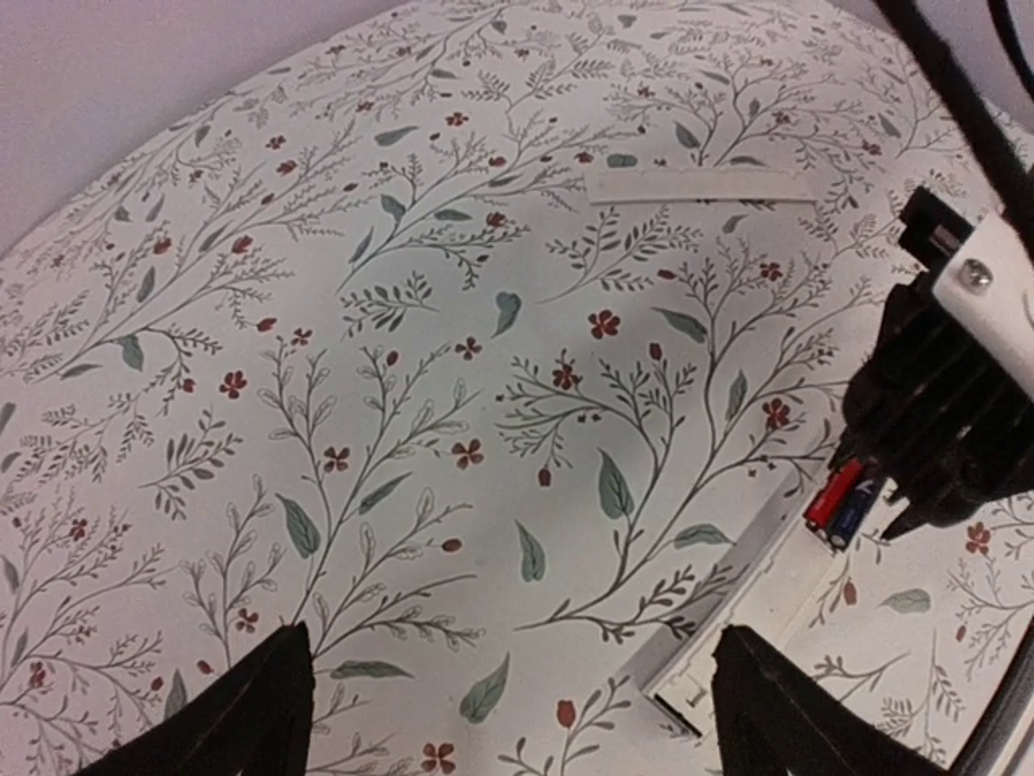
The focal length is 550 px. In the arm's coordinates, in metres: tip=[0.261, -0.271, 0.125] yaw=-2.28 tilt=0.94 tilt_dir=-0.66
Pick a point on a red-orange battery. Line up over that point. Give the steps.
Red-orange battery: pixel (819, 513)
Where the gripper would land: (533, 656)
Error right in the image ~ 0.118 m
Error up in the image ~ 0.047 m
Image right, in the arm's axes = (cos(yaw), sin(yaw)) = (cos(-2.28), sin(-2.28)) = (-0.651, -0.759)
Image up, in the arm's axes = (-sin(yaw), cos(yaw)) = (0.759, -0.651)
Move = error right * image right + error up * image up = 0.118 * (-0.651, -0.759) + 0.047 * (0.759, -0.651) = (-0.041, -0.120) m
Goal = tip + move = (0.261, -0.271) + (-0.041, -0.120) = (0.220, -0.391) m
Distance to move = sqrt((-0.041)**2 + (-0.120)**2) = 0.127 m
Lined up already (within 0.02 m)? 0.127 >= 0.02, so no
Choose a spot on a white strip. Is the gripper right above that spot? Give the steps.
White strip: pixel (611, 186)
Where the gripper would land: (533, 656)
Error right in the image ~ 0.051 m
Error up in the image ~ 0.254 m
Image right, in the arm's axes = (cos(yaw), sin(yaw)) = (cos(-2.28), sin(-2.28)) = (-0.651, -0.759)
Image up, in the arm's axes = (-sin(yaw), cos(yaw)) = (0.759, -0.651)
Move = error right * image right + error up * image up = 0.051 * (-0.651, -0.759) + 0.254 * (0.759, -0.651) = (0.160, -0.204) m
Goal = tip + move = (0.261, -0.271) + (0.160, -0.204) = (0.421, -0.475) m
Distance to move = sqrt(0.160**2 + (-0.204)**2) = 0.259 m
Lined up (within 0.02 m)? 0.259 >= 0.02, so no
